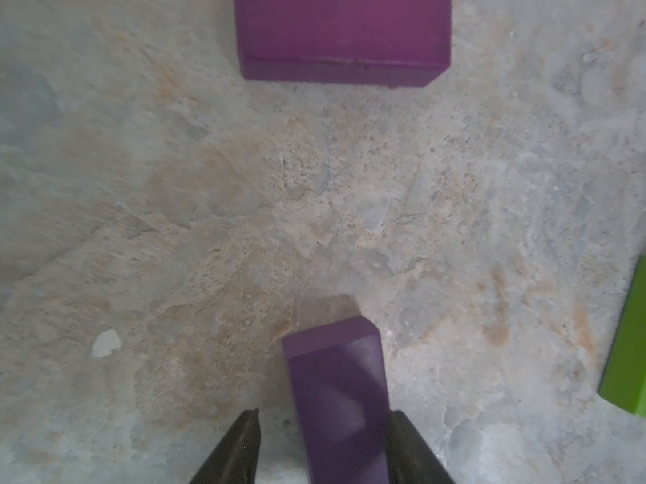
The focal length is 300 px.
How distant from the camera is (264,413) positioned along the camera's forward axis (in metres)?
0.098

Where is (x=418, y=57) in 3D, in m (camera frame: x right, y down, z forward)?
(0.026, -0.047, 0.083)

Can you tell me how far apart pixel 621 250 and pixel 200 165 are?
16.0 centimetres

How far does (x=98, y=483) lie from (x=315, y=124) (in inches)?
4.88

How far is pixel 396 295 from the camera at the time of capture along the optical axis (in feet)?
0.336

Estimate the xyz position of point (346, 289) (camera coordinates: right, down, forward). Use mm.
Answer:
(8, 15, 99)

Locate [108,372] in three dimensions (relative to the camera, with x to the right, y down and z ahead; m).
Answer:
(-0.064, 0.036, 0.088)

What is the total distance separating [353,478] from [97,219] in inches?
4.04

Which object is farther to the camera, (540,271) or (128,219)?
(540,271)

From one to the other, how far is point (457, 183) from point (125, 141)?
0.103 m

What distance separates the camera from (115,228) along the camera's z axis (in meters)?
0.085

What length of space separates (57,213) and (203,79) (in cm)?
5.2

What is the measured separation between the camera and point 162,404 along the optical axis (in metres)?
0.091

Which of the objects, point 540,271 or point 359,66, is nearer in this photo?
point 359,66

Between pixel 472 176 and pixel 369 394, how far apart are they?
76 millimetres

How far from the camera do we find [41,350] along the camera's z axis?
0.084m

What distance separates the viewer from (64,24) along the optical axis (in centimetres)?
7.8

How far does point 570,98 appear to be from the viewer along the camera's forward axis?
107mm

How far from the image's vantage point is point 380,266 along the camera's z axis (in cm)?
10.0

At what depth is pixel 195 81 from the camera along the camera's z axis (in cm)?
8.5

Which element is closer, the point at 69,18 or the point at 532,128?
the point at 69,18
